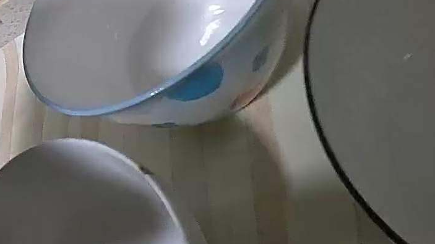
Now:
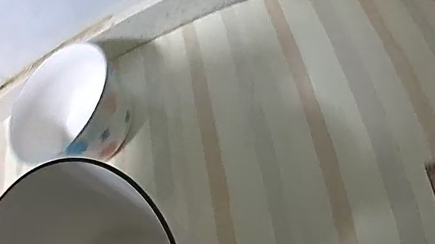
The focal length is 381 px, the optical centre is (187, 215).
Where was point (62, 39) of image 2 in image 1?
out of view
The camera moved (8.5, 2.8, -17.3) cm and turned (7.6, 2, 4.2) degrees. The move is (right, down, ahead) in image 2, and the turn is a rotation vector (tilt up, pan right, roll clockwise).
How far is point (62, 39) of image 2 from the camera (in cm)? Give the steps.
Match in image 1: out of view, so can't triangulate
Estimated depth: about 34.6 cm
